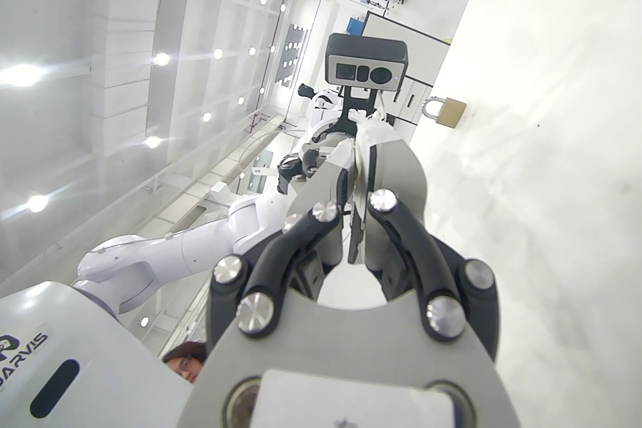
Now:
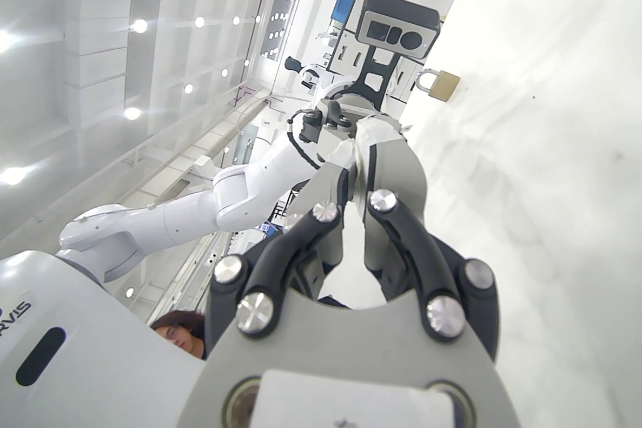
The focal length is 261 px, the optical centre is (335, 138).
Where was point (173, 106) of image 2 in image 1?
[192, 134]
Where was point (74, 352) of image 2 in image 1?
[88, 384]
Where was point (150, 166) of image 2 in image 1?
[168, 193]
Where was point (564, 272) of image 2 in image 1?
[578, 309]
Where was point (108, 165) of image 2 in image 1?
[128, 192]
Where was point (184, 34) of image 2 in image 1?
[203, 66]
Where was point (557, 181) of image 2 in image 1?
[567, 213]
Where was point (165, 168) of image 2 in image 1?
[182, 194]
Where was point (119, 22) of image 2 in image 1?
[142, 56]
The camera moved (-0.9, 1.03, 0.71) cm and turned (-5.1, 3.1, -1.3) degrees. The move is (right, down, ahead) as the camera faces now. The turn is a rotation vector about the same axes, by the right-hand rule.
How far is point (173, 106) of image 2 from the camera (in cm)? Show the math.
Match in image 1: (192, 134)
Lens distortion: small
With the camera's turn undone = (192, 134) rotated by (5.1, -3.1, 1.3) degrees = (173, 107)
Parallax in y = 107 - 106 = 1 px, too small to triangulate
Depth by eye ~ 477.0 cm
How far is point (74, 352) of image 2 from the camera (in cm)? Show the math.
Match in image 1: (88, 384)
Lens distortion: too large to triangulate
Depth by eye ~ 28.1 cm
